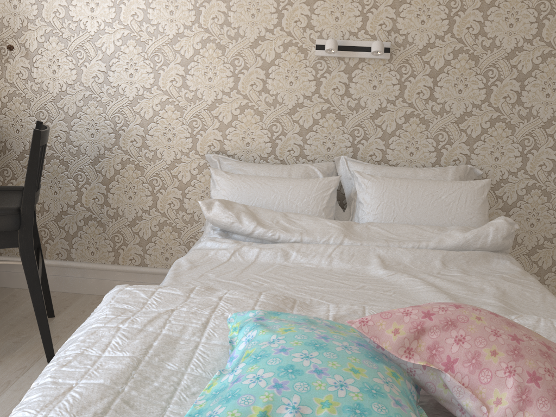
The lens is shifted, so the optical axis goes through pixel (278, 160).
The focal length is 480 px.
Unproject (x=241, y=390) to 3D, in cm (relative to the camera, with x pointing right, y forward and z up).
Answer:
(-5, 65, -31)

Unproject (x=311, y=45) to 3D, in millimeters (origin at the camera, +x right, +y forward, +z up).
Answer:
(149, 2132, 511)

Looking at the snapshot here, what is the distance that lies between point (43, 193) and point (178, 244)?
0.70 m

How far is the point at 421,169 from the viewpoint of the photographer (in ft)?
6.72

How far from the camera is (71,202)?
2.32 metres

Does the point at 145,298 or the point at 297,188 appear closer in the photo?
the point at 145,298

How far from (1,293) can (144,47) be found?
137 centimetres

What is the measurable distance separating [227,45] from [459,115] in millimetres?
1079

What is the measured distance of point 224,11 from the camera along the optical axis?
2.14 m

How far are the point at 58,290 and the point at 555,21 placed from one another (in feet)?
8.52

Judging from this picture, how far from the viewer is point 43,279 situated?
2062mm

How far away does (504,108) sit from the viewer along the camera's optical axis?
2.10 meters

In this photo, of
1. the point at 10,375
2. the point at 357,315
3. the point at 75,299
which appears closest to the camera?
the point at 357,315

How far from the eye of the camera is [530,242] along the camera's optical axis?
2.16 meters

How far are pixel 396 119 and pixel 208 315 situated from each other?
142 cm

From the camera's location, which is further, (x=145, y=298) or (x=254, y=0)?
(x=254, y=0)

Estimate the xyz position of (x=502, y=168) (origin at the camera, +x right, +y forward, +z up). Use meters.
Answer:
(1.00, 2.13, -0.03)

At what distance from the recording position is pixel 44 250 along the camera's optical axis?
2.36 m

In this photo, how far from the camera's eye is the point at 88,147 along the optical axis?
228cm

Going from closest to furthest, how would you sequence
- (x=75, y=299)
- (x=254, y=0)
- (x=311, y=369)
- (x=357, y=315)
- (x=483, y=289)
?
(x=311, y=369)
(x=357, y=315)
(x=483, y=289)
(x=254, y=0)
(x=75, y=299)

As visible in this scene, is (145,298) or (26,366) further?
(26,366)

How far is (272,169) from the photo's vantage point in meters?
2.06

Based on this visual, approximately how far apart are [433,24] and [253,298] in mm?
1530
